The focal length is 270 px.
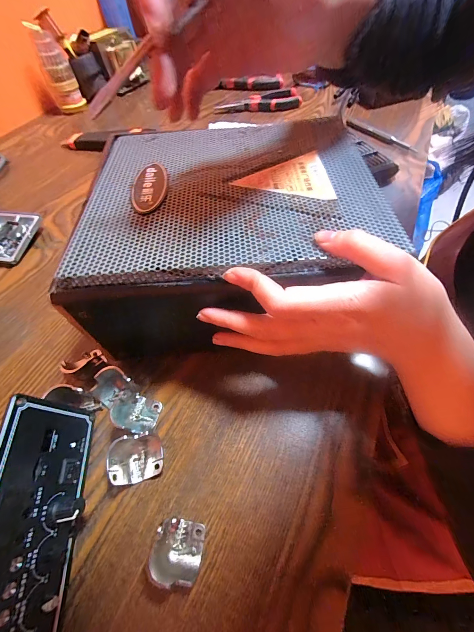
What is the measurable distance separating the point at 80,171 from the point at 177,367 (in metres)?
0.39

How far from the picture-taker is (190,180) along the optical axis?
0.23 metres

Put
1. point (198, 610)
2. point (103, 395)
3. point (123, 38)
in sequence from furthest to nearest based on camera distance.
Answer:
point (123, 38), point (103, 395), point (198, 610)

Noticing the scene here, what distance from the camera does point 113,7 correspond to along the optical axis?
0.63 m

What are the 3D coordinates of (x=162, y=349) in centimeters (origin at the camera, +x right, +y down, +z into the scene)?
(-6.5, 3.0, 25.0)

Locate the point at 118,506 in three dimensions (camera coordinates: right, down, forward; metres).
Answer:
(-0.080, 0.132, 0.193)

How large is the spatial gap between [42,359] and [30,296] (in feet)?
0.28

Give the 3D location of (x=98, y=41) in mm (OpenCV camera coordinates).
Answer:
(-258, -518, 535)

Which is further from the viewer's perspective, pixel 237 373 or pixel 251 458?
pixel 237 373

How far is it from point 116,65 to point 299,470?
2.534ft

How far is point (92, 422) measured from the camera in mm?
221

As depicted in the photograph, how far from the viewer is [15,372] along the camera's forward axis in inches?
10.06

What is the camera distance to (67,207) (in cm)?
38.7

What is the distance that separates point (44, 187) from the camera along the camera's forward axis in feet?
1.38

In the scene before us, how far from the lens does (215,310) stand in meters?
0.18

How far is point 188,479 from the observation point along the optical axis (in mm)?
198

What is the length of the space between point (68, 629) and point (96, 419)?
4.59 inches

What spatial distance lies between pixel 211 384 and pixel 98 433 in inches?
3.71

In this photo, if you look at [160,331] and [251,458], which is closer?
[251,458]

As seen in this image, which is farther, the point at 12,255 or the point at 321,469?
the point at 12,255

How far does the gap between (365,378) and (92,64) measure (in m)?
0.72

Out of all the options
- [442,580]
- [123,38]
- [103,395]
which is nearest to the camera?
[103,395]

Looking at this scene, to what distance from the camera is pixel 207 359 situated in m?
0.24
